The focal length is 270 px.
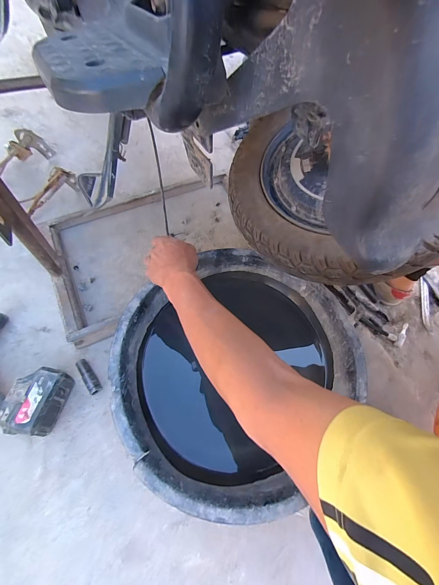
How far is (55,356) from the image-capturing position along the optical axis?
606 millimetres

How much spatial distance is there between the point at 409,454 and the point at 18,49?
5.992 ft

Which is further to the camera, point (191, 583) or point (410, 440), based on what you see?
point (191, 583)

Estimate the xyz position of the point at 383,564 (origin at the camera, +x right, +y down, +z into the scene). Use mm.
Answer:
(79, 131, 132)

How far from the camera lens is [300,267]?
0.402 meters

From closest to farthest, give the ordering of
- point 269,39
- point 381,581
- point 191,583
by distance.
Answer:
point 381,581, point 269,39, point 191,583

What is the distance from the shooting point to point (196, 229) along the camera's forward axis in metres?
0.787

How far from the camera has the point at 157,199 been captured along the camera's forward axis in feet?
2.668

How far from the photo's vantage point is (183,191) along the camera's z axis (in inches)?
32.75

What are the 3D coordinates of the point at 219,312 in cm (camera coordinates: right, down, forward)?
(0.0, 2.4, 32.2)

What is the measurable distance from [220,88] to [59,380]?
0.540 meters

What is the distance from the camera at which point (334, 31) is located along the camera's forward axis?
17.0 centimetres

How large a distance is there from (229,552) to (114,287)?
0.583m

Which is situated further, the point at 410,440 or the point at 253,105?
the point at 253,105

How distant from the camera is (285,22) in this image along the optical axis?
182 mm

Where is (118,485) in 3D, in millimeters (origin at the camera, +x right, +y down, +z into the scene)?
(-187, 358, 507)

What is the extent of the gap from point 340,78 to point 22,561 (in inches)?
30.29

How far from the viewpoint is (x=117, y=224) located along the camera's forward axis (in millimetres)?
776

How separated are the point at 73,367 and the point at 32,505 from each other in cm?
24.2

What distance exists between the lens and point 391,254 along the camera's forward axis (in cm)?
24.5

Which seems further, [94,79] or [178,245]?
[178,245]

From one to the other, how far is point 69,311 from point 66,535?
0.410 metres

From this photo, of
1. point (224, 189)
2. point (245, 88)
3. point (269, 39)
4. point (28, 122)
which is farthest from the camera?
point (28, 122)
